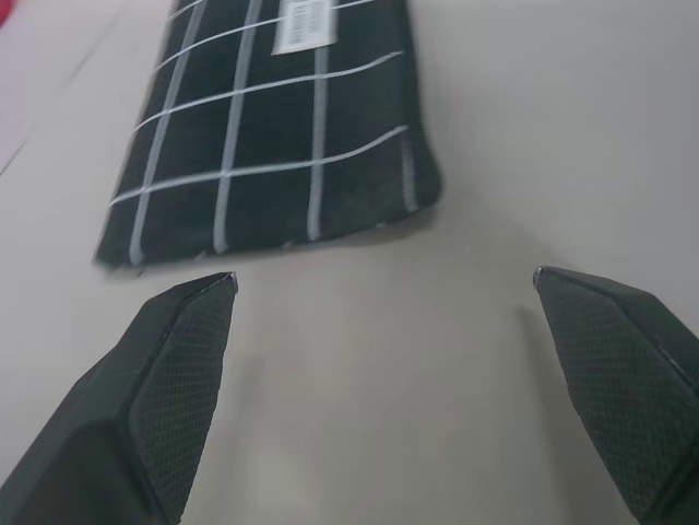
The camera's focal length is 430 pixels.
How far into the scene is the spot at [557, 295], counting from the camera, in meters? Roughly 0.091 meters.
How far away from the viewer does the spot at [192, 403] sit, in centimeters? The spot at [192, 403] sits about 7.3 centimeters away.
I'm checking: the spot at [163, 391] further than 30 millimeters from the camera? Yes
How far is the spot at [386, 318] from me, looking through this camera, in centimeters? It's roughly 12.0 centimeters from the lens.
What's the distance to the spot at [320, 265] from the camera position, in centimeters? 13.5 centimeters from the camera.
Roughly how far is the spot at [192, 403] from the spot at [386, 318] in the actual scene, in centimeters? Somewhere around 6.0 centimeters.
